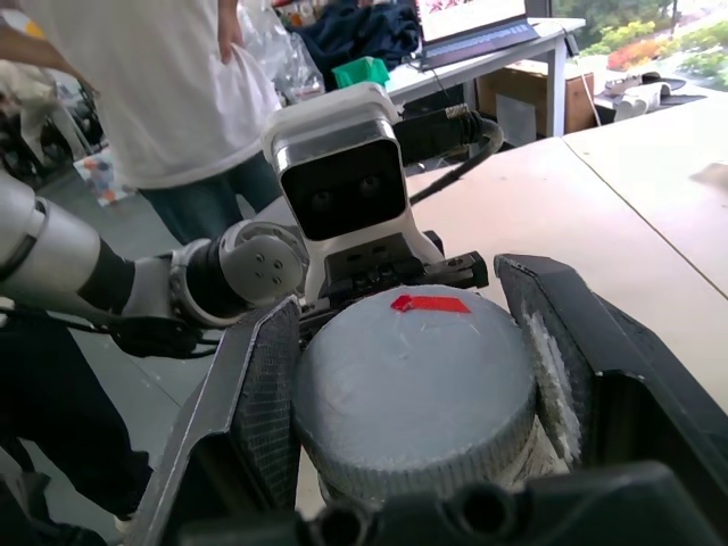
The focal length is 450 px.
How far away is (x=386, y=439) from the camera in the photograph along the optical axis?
0.074 meters

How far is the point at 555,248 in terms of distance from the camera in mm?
431

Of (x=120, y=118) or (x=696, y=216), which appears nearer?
(x=696, y=216)

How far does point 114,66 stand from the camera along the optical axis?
887 millimetres

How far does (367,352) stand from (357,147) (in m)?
0.078

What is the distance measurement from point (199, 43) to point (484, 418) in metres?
1.022

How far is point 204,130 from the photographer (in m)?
0.945

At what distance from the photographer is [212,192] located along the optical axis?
99.5cm

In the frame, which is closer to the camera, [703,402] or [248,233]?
[703,402]

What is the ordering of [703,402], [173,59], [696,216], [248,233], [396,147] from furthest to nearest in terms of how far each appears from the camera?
[173,59]
[696,216]
[248,233]
[396,147]
[703,402]

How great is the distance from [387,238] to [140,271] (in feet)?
0.706

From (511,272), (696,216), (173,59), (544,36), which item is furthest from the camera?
(544,36)

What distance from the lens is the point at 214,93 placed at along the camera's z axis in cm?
93.1

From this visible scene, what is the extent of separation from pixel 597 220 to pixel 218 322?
380 millimetres

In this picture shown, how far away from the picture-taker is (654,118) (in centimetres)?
60.1

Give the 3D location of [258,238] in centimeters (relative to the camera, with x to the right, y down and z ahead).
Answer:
(-5.9, -2.0, 26.7)

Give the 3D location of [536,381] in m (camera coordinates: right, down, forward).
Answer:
(0.031, 0.019, 0.079)

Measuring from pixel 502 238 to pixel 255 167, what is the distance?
690 mm

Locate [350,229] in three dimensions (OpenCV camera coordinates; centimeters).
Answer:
(-0.3, -1.6, 17.0)

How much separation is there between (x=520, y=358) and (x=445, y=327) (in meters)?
0.016

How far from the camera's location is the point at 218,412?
6.4 cm

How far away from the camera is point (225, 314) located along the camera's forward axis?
0.318m

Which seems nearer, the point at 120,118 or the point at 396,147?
the point at 396,147
